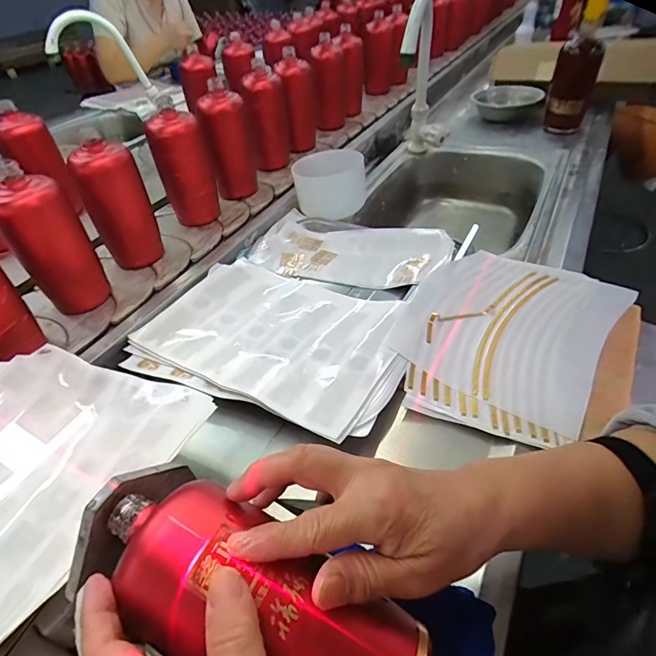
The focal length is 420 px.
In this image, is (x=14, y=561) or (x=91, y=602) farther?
(x=14, y=561)

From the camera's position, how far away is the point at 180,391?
387mm

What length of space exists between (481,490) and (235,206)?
67.3cm

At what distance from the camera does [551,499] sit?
0.254 meters

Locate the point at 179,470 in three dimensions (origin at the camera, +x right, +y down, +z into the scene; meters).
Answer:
(-0.107, 0.103, 0.301)

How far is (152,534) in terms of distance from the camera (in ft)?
0.772

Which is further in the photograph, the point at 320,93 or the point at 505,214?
the point at 320,93

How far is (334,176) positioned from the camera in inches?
27.33

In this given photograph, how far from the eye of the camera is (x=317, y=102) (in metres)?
1.039

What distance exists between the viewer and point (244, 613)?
0.619ft

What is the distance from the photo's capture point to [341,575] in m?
0.206

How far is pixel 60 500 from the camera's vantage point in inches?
13.17

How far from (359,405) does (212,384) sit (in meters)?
0.161

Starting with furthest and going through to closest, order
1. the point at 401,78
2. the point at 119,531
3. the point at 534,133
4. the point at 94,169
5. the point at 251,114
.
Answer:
1. the point at 401,78
2. the point at 534,133
3. the point at 251,114
4. the point at 94,169
5. the point at 119,531

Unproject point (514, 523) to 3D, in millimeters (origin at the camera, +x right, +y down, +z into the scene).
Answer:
(106, 111, 239)

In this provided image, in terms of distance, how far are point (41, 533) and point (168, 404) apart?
0.421 feet

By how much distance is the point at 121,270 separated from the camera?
0.642 m

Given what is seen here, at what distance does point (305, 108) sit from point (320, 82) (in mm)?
137

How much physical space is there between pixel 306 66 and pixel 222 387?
736 mm

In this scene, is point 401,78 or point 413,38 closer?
point 413,38

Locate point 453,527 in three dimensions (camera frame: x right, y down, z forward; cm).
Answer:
(6.5, 10.4, 21.9)

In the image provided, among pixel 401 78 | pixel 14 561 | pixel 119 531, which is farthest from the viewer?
pixel 401 78

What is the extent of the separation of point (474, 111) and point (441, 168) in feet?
0.763
